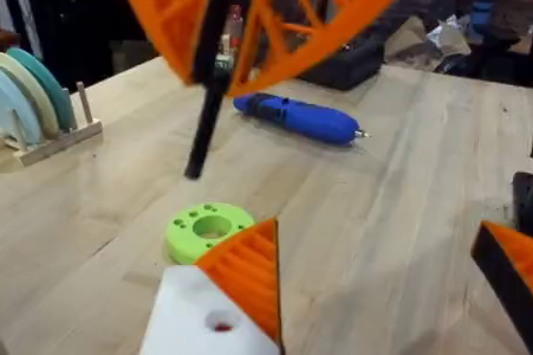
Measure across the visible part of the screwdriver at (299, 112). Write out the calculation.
Physical span: about 4.7 cm
Edge pixels: (294, 133), (303, 101)
Span in pixels = sqrt((303 - 294)^2 + (133 - 101)^2) = 33 px
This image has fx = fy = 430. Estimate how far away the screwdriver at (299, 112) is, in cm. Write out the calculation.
Depth = focal length * physical span / span in pixels = 430 * 4.7 / 33 = 61.2 cm
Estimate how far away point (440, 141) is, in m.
0.643
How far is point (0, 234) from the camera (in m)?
0.431
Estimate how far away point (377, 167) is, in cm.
57.2
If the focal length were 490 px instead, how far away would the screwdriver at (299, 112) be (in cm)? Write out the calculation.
Depth = focal length * physical span / span in pixels = 490 * 4.7 / 33 = 69.8 cm
